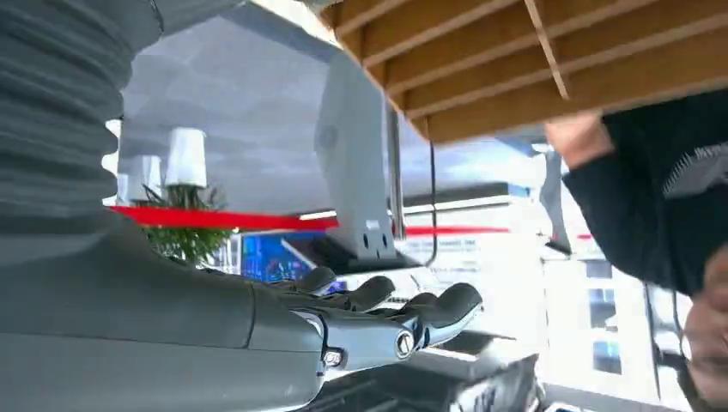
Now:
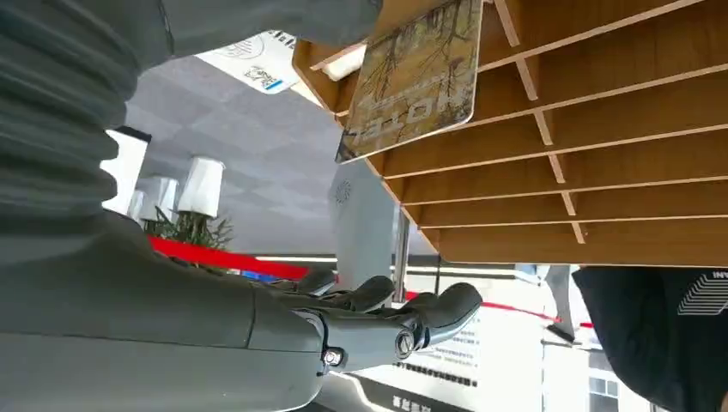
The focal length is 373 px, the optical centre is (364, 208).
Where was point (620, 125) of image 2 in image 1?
out of view
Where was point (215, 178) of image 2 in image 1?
[197, 147]
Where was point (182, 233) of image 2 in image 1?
[174, 206]
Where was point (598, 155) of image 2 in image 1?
out of view
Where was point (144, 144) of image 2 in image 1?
[119, 123]
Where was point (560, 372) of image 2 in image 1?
[560, 285]
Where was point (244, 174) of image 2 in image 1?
[226, 140]
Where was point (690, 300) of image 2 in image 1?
[676, 182]
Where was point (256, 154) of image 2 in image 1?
[234, 115]
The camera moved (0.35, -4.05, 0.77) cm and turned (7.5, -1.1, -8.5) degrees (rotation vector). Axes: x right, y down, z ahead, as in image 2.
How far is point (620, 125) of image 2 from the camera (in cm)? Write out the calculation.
Match in image 1: out of view, so can't triangulate
Depth by eye: about 15.5 cm
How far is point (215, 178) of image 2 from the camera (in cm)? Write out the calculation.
Match in image 1: (197, 147)
Lens distortion: small
With the camera's turn undone = (197, 147) rotated by (-7.5, 1.1, 8.5) degrees = (215, 174)
Parallax in y = 174 - 178 = -4 px, too small to triangulate
Depth by eye: about 294.2 cm
